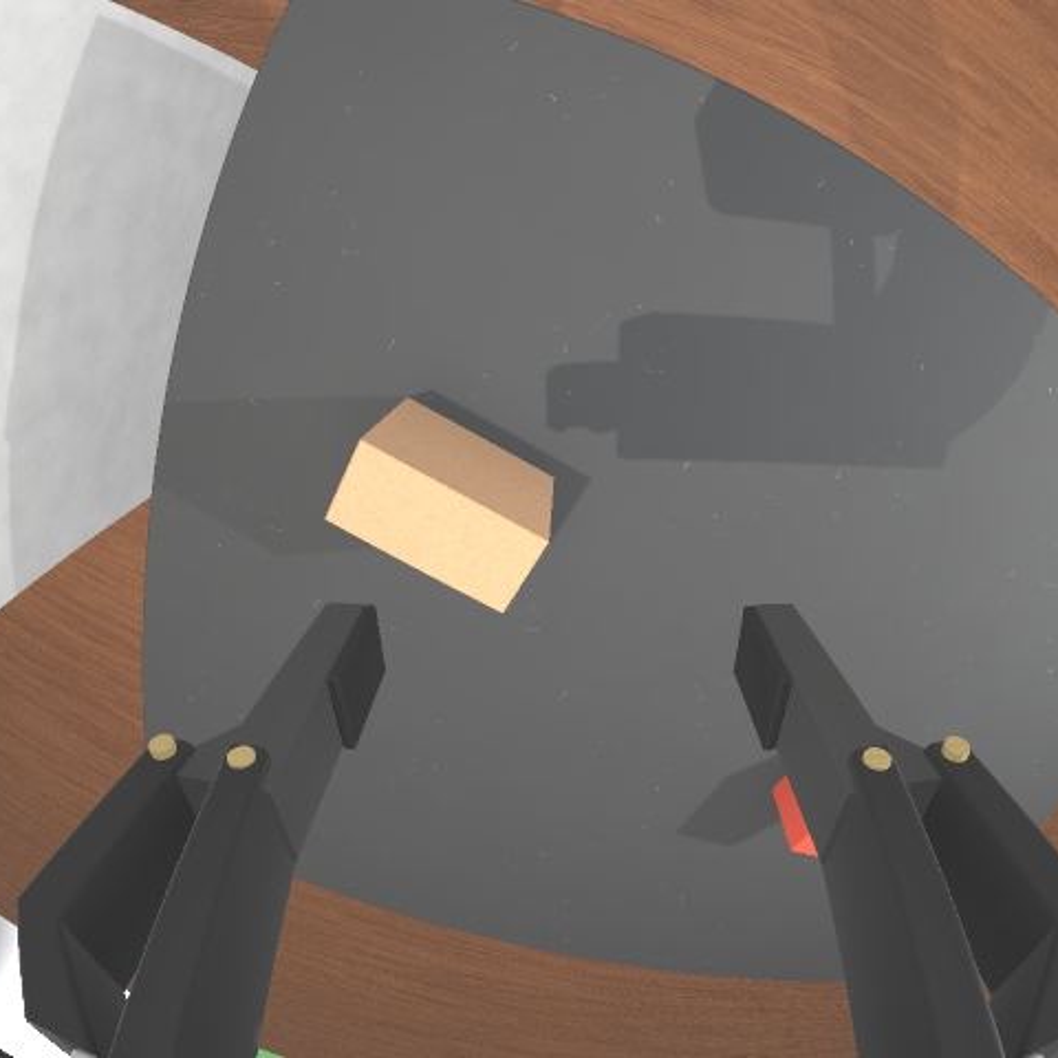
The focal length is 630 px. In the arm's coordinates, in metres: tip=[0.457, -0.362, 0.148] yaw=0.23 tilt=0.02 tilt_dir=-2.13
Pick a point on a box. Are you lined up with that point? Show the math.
Box: pixel (446, 503)
Where the gripper would land: (566, 418)
Error right in the image ≈ -0.047 m
Error up in the image ≈ -0.015 m
Image right, in the arm's axes = (cos(yaw), sin(yaw)) = (cos(0.23), sin(0.23)) = (0.974, 0.228)
Image up, in the arm's axes = (-sin(yaw), cos(yaw)) = (-0.228, 0.974)
Move = error right × image right + error up × image up = -0.047 × (0.974, 0.228) + (-0.015) × (-0.228, 0.974) = (-0.042, -0.025) m
Target = tip + move = (0.457, -0.362) + (-0.042, -0.025) = (0.415, -0.387) m
Length of the move = √((-0.042)² + (-0.025)²) = 0.049 m
Lined up (within 0.02 m)? 0.049 ≥ 0.02, so no
